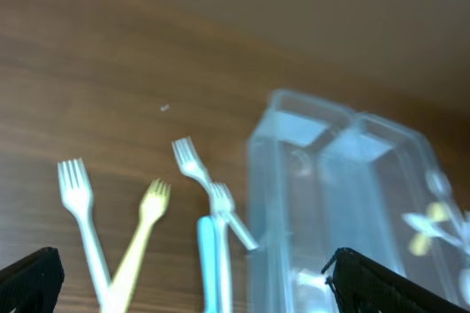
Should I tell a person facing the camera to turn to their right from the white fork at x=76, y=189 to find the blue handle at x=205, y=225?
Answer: no
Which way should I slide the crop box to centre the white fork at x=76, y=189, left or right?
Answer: left
